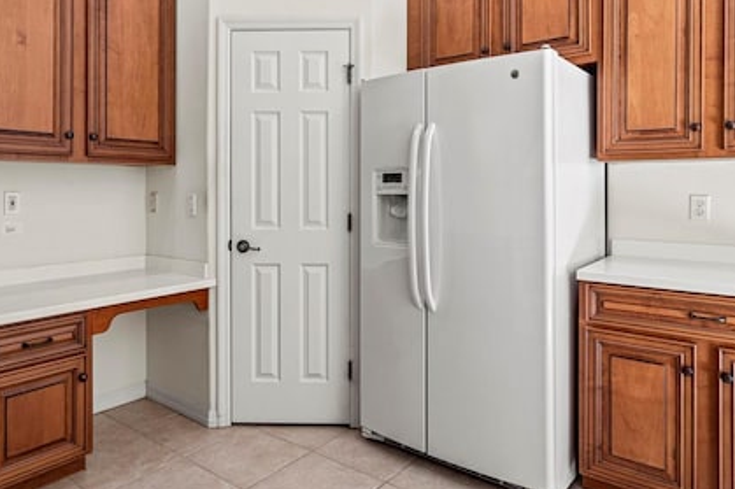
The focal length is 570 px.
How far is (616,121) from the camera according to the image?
2.59 m

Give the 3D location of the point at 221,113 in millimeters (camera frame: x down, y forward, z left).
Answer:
(-704, 2975, 783)

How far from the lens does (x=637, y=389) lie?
7.72 ft

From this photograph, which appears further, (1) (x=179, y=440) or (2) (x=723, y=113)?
(1) (x=179, y=440)

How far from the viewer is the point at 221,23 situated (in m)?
2.94

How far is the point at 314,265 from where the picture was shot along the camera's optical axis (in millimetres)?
3050

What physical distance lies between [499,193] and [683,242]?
3.30 ft

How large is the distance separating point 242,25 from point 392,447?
2312mm

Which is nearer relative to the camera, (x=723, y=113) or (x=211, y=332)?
(x=723, y=113)

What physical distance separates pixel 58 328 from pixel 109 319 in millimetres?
240

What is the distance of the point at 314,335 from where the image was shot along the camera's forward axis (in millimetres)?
3071

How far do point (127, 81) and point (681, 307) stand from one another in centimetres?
278

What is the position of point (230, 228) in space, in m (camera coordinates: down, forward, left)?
(-0.09, 3.03, 0.75)

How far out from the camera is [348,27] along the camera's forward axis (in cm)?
297

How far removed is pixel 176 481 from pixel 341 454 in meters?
0.78

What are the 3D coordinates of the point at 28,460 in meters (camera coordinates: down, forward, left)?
(0.88, 2.26, 1.39)

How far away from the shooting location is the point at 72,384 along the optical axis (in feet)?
7.82

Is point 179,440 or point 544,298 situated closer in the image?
point 544,298

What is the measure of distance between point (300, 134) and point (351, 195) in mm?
426

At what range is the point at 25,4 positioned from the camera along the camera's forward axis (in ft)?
8.08

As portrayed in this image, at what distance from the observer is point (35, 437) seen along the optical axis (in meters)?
2.28
